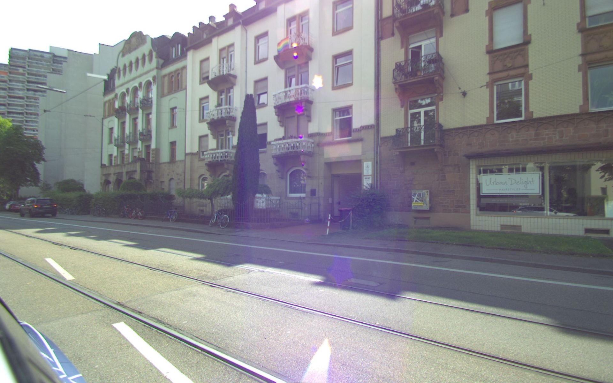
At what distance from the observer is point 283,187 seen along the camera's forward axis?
22.8 metres

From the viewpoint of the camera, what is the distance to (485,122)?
15.5 metres

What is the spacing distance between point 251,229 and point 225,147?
12.4m

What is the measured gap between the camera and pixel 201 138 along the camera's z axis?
1180 inches

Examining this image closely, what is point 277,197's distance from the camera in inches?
910

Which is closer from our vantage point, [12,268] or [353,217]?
[12,268]

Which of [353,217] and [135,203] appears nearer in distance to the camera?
[353,217]

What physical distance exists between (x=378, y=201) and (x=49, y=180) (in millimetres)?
69043

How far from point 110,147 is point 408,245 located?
42.6 metres

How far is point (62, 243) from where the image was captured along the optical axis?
11.3m

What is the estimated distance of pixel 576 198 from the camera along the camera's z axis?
17069mm

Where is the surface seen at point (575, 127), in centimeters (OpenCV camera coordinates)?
(1154, -258, 1345)

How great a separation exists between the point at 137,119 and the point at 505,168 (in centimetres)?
3676

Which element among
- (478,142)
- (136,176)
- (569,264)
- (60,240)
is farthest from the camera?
(136,176)

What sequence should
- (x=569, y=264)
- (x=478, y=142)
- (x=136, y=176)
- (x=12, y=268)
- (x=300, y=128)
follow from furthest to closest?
1. (x=136, y=176)
2. (x=300, y=128)
3. (x=478, y=142)
4. (x=569, y=264)
5. (x=12, y=268)

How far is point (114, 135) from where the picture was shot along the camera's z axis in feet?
130

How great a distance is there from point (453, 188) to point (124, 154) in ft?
119

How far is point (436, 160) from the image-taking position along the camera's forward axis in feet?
55.0

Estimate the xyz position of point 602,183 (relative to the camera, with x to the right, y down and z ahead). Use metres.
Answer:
(15.99, -0.36, 16.93)

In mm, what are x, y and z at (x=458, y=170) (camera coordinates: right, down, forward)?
(7914, -982, 16094)

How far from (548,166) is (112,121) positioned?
45568 millimetres

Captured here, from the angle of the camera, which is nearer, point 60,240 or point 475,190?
point 60,240

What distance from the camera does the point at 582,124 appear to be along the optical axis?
1331cm
